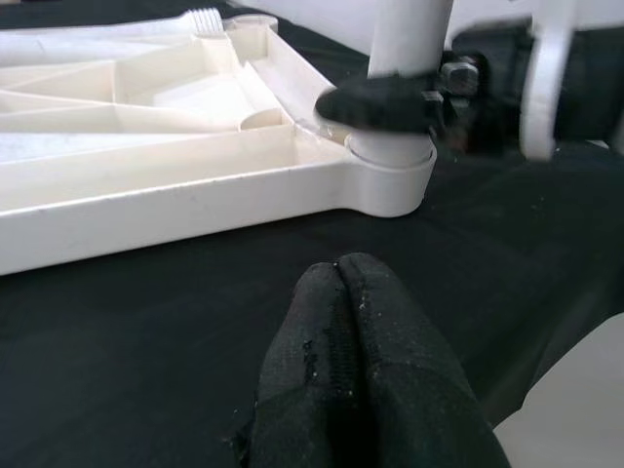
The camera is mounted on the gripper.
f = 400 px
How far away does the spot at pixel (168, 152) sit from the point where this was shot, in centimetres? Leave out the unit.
20
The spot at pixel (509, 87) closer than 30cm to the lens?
yes
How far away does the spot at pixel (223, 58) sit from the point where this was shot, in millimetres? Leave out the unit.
339
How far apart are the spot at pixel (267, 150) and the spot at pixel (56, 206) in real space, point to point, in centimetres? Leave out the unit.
11
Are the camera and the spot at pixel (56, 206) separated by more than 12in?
no
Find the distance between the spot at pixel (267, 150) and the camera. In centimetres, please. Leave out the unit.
22
